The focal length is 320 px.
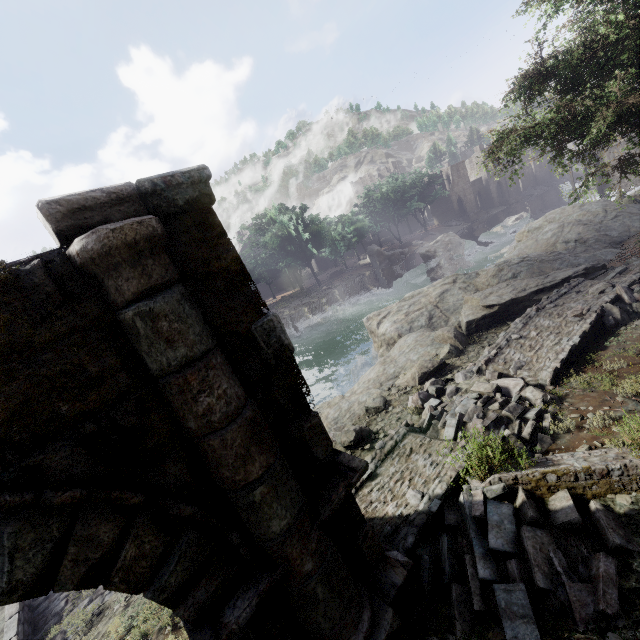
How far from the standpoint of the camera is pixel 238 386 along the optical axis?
9.95ft

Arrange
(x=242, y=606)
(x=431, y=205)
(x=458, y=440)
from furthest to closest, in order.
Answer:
1. (x=431, y=205)
2. (x=458, y=440)
3. (x=242, y=606)

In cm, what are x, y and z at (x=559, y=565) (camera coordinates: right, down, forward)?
(296, 304, 396)

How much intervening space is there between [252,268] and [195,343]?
42.5 m

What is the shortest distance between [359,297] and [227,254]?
35.3 meters

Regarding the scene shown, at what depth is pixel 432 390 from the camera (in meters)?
9.56

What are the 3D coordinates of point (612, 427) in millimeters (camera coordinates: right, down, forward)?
(5267, 1936, 5762)

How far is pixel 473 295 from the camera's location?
48.3ft

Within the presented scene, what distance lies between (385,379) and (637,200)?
83.7 ft

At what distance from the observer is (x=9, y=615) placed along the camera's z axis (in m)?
8.31

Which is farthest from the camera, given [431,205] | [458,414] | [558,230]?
[431,205]

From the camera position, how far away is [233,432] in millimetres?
2855

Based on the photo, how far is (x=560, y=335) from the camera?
9180mm

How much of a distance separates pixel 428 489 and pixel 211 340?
514cm

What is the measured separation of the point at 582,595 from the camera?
362 cm

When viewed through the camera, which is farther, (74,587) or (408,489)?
(408,489)

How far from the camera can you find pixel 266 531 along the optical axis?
3.05 metres

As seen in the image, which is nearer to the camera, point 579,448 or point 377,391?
point 579,448

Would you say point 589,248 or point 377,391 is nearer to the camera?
point 377,391

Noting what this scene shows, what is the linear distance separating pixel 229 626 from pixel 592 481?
5187 millimetres

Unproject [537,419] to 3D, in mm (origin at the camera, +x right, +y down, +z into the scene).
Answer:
(4537, 2076, 6676)

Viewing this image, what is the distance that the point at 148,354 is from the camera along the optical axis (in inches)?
103

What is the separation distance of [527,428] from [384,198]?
52556 millimetres
